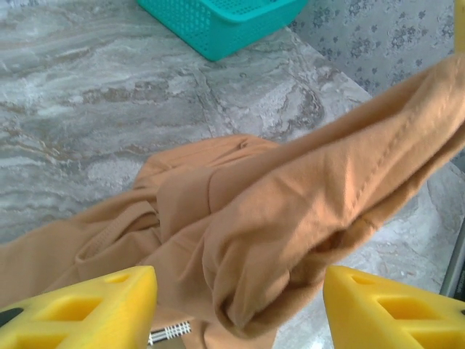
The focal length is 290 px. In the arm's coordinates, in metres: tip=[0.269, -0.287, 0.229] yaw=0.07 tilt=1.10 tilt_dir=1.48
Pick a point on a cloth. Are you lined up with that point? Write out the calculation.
Cloth: pixel (240, 219)
Spot straight below the gripper: (175, 340)
Gap right in the image ~ 0.002 m
Gap up in the image ~ 0.025 m
Image right, in the arm's axes = (cos(yaw), sin(yaw)) = (cos(0.07), sin(0.07)) = (0.998, 0.070)
Image up, in the arm's axes = (-sin(yaw), cos(yaw)) = (-0.070, 0.998)
Move = gap right * image right + gap up * image up = 0.002 * (0.998, 0.070) + 0.025 * (-0.070, 0.998) = (0.000, 0.025) m
Goal = tip + move = (0.269, -0.287) + (0.000, 0.025) = (0.269, -0.262) m
Length of the move = sqrt(0.000**2 + 0.025**2) = 0.025 m
Lined up (within 0.02 m)? 0.025 >= 0.02, so no
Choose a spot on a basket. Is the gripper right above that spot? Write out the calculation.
Basket: pixel (216, 27)
Spot straight below the gripper: (175, 340)
Gap right in the image ~ 0.003 m
Gap up in the image ~ 0.390 m
Image right, in the arm's axes = (cos(yaw), sin(yaw)) = (cos(0.07), sin(0.07)) = (0.998, 0.070)
Image up, in the arm's axes = (-sin(yaw), cos(yaw)) = (-0.070, 0.998)
Move = gap right * image right + gap up * image up = 0.003 * (0.998, 0.070) + 0.390 * (-0.070, 0.998) = (-0.024, 0.389) m
Goal = tip + move = (0.269, -0.287) + (-0.024, 0.389) = (0.245, 0.102) m
Length of the move = sqrt((-0.024)**2 + 0.389**2) = 0.390 m
Lined up (within 0.02 m)? 0.390 >= 0.02, so no
